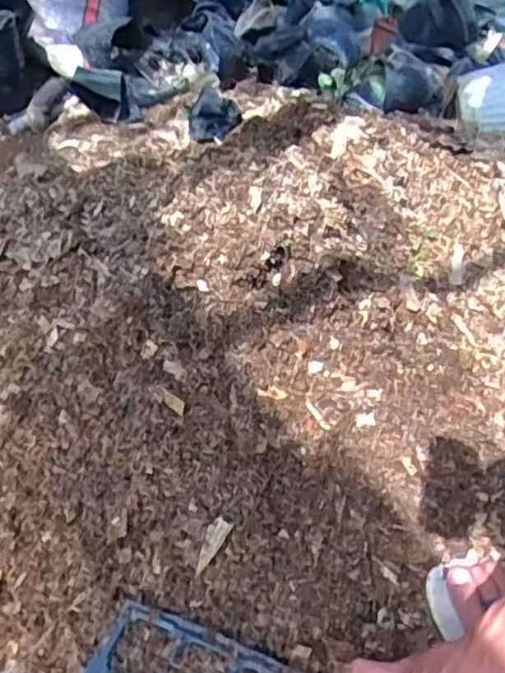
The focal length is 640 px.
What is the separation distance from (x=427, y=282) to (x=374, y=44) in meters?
1.078

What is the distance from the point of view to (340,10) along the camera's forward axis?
1.617 m

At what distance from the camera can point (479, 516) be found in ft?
2.202

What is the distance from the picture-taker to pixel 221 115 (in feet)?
4.099

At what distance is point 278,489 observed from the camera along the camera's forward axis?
643mm

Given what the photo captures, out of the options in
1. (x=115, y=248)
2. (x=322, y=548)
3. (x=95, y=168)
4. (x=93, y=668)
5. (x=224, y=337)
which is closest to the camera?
(x=93, y=668)

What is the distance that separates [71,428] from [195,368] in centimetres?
13.6

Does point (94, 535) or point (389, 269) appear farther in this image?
point (389, 269)

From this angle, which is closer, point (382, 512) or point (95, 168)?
point (382, 512)

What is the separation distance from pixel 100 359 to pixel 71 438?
0.084 meters

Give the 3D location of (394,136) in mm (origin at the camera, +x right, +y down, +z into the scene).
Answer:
(206, -290, 913)

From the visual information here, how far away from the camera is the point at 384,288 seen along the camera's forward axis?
2.393ft

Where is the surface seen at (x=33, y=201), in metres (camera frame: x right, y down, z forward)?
(-0.361, -0.222, 1.058)

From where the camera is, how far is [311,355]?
0.695m

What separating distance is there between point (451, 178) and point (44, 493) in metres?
0.671

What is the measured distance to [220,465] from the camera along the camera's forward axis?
2.072 feet

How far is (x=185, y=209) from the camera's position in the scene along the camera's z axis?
0.810m

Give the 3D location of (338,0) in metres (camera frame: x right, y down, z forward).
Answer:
(0.227, -0.887, 1.653)

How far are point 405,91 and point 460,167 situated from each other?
57.5cm

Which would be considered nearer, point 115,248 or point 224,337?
point 224,337

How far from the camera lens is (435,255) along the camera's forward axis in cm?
85.5

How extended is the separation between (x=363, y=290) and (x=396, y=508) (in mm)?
234

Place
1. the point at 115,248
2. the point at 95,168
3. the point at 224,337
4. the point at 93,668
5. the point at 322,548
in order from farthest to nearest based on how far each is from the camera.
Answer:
the point at 95,168
the point at 115,248
the point at 224,337
the point at 322,548
the point at 93,668
